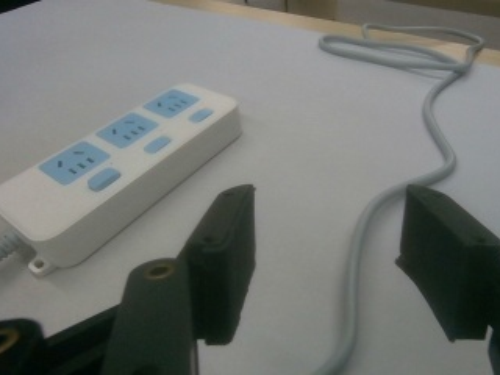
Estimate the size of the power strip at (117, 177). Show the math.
Physical size ≈ 15.9 cm
Edges: (19, 235), (237, 109)
Size in pixels = sqrt((237 - 19)^2 + (235 - 109)^2) = 252 px
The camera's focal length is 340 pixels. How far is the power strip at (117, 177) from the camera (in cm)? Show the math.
Depth = focal length * physical size / size in pixels = 340 * 15.9 / 252 = 21.5 cm
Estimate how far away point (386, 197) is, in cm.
22.6
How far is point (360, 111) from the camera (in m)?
0.309
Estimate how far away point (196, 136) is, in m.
0.243
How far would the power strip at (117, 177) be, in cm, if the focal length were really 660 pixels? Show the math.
Depth = focal length * physical size / size in pixels = 660 * 15.9 / 252 = 41.6 cm
